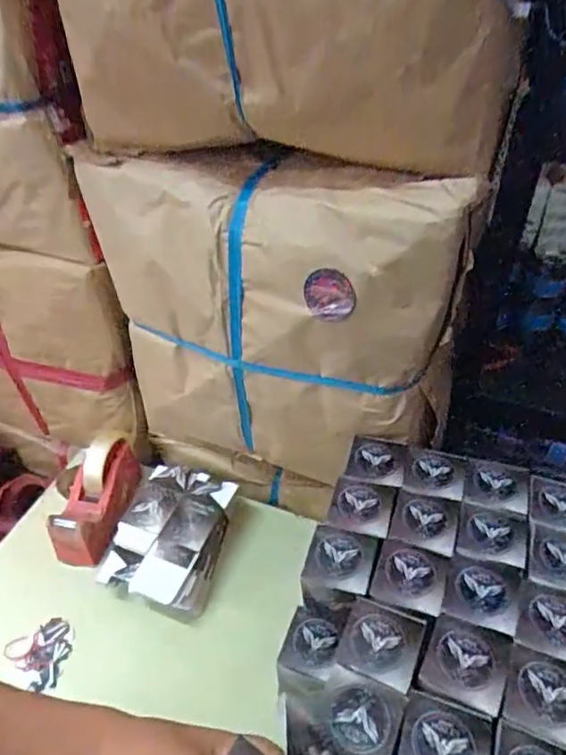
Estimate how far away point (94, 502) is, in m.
0.719
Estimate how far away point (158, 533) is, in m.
0.677
